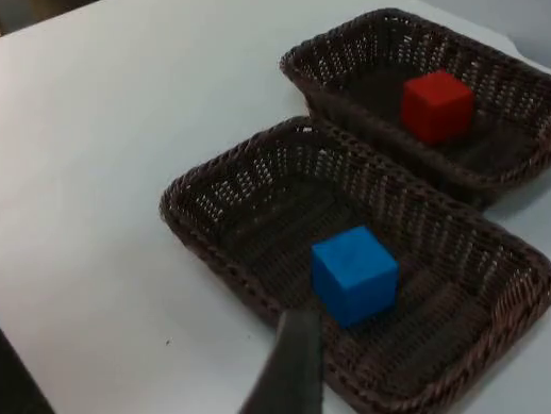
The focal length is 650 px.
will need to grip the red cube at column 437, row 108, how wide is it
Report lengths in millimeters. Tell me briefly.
Something like 73 millimetres.
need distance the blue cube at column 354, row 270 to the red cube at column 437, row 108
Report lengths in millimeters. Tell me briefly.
approx 224 millimetres
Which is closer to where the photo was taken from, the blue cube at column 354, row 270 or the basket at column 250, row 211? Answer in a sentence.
The blue cube is the nearer one.
